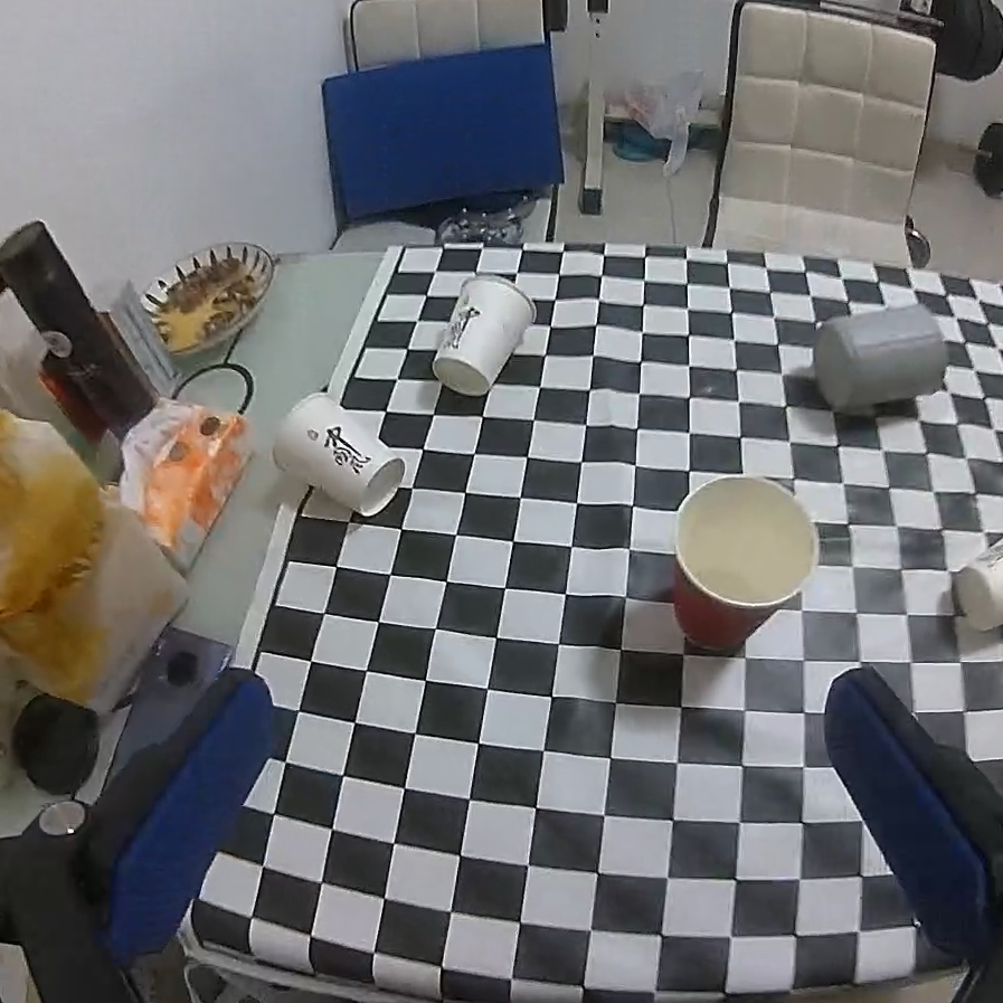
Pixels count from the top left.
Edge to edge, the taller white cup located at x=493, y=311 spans 6.1 centimetres.
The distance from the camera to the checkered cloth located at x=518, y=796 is 41.6 centimetres.
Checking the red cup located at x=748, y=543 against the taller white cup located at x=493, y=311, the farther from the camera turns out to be the taller white cup.
